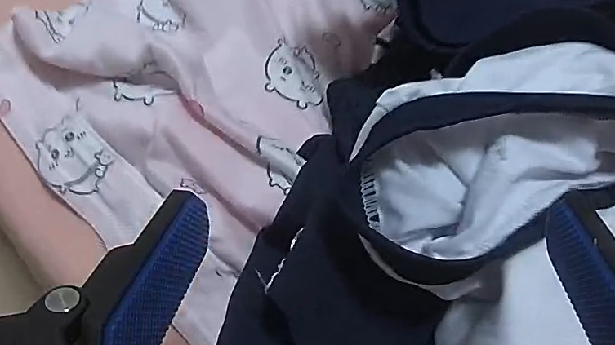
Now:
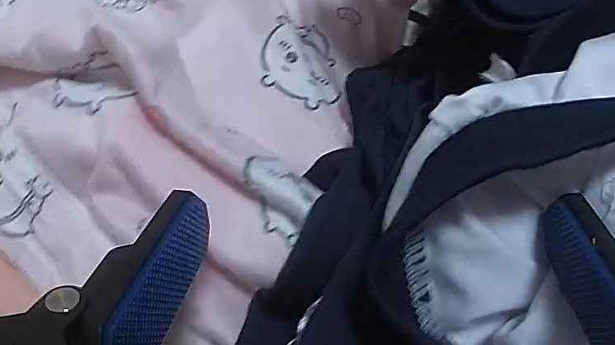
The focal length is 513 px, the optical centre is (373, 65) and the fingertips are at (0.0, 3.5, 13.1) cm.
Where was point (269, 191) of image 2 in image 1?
[272, 158]
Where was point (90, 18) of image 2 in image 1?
[143, 37]
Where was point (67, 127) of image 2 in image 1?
[128, 114]
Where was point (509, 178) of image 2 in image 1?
[422, 138]
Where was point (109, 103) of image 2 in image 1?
[159, 98]
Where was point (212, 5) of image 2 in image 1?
[228, 29]
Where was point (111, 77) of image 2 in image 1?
[157, 81]
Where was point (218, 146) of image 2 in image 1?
[238, 128]
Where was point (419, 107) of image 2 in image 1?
[374, 101]
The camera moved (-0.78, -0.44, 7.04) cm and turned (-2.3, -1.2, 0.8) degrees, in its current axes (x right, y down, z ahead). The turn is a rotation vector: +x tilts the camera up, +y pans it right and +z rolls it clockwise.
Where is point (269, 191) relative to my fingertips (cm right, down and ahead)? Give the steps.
Same point in image 1: (272, 158)
Lens distortion: small
With the camera's turn undone = (272, 158) rotated by (2.3, 1.2, -0.8) degrees = (285, 138)
Parallax in y = 138 − 191 = -53 px
Pixels from centre = 138 − 65 = 73 px
Depth = (focal length × move down − pixels from centre × move ahead) / parallax = (513 × (-0.44) − 73 × 7.04) / (-53) = (-225.72 − 513.92) / (-53) = -739.64 / (-53) = 14.0 cm
Right of the camera ≈ -2.9 cm
Down from the camera ≈ 3.6 cm
Offset = (right, down, depth) − fingertips = (-2.9, 3.6, 14.0) − (0.0, 3.5, 13.1) = (-2.9, 0.1, 0.9) cm
Between the fingers? maybe
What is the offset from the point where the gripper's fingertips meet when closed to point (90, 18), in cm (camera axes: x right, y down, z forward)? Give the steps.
Same point in image 1: (143, 37)
Lens distortion: too large to triangulate
Estimated depth ≈ 15.2 cm
Right of the camera ≈ -9.4 cm
Down from the camera ≈ -1.6 cm
Offset = (right, down, depth) − fingertips = (-9.4, -1.6, 15.2) − (0.0, 3.5, 13.1) = (-9.4, -5.1, 2.1) cm
Between the fingers? no
